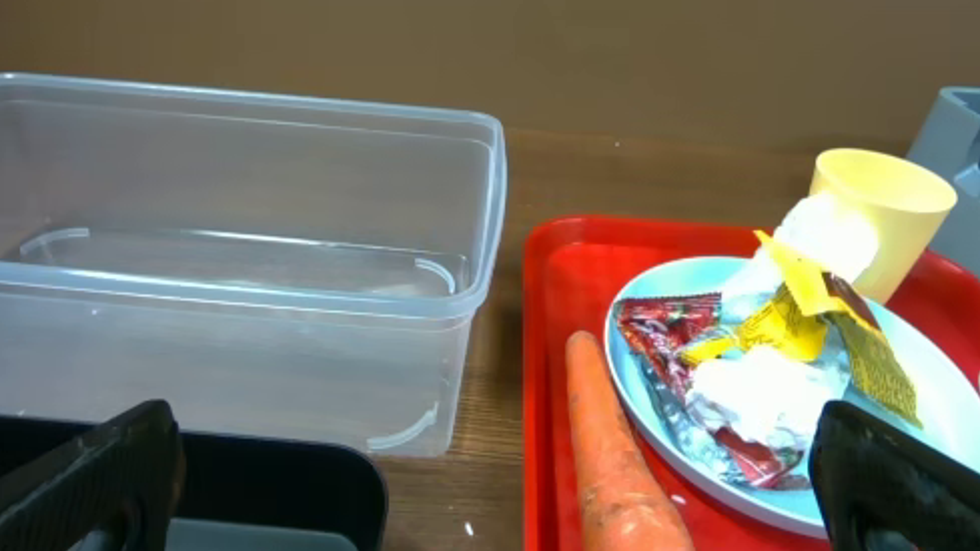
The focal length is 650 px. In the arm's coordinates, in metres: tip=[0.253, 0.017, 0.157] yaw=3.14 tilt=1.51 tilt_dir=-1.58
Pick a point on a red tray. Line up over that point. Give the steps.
Red tray: at (588, 253)
Going straight down, the gripper lands: below the image
Gap right in the image ≈ 0.072 m
Gap up in the image ≈ 0.301 m
Image right, in the arm's axes = (cos(yaw), sin(yaw)) = (cos(3.14), sin(3.14)) = (-1.000, 0.002)
Image up, in the arm's axes = (-sin(yaw), cos(yaw)) = (-0.002, -1.000)
Move = gap right × image right + gap up × image up = 0.072 × (-1.000, 0.002) + 0.301 × (-0.002, -1.000) = (-0.073, -0.301) m
Target = tip + move = (0.253, 0.017) + (-0.073, -0.301) = (0.180, -0.284) m
Length of the move = √((-0.073)² + (-0.301)²) = 0.310 m
Already lined up (within 0.02 m)? 0.310 ≥ 0.02, so no
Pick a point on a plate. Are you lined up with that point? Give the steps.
Plate: at (956, 431)
Going straight down, the gripper lands: below the image
Gap right in the image ≈ 0.229 m
Gap up in the image ≈ 0.146 m
Image right, in the arm's axes = (cos(yaw), sin(yaw)) = (cos(3.14), sin(3.14)) = (-1.000, 0.002)
Image up, in the arm's axes = (-sin(yaw), cos(yaw)) = (-0.002, -1.000)
Move = gap right × image right + gap up × image up = 0.229 × (-1.000, 0.002) + 0.146 × (-0.002, -1.000) = (-0.229, -0.146) m
Target = tip + move = (0.253, 0.017) + (-0.229, -0.146) = (0.024, -0.129) m
Length of the move = √((-0.229)² + (-0.146)²) = 0.272 m
Lined up (within 0.02 m)? 0.272 ≥ 0.02, so no
